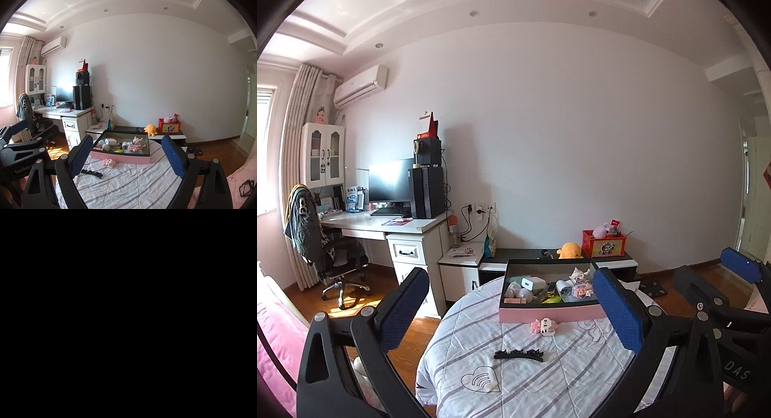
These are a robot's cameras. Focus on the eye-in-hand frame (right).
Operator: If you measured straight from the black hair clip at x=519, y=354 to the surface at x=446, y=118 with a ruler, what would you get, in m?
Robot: 1.714 m
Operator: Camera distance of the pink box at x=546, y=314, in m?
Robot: 0.394 m
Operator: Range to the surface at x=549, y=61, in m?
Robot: 1.349 m
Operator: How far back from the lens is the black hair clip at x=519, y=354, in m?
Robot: 0.300 m
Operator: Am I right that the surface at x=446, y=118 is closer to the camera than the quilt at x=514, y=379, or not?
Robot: no
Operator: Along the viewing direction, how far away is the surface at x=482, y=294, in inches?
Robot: 20.4 in
